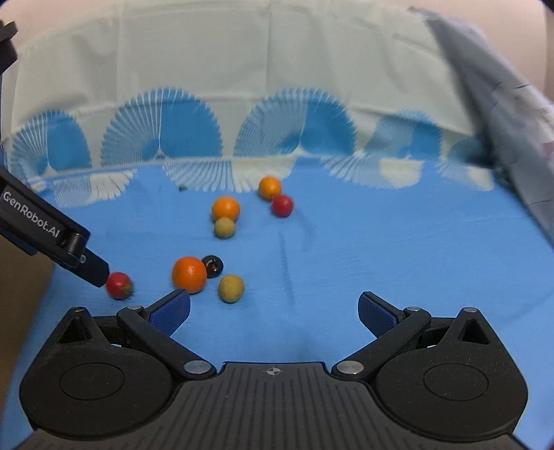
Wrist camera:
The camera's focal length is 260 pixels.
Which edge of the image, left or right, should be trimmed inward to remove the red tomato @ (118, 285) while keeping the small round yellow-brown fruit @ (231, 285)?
Left
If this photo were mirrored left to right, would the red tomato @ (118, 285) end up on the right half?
Yes
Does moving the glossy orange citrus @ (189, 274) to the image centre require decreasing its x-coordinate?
No
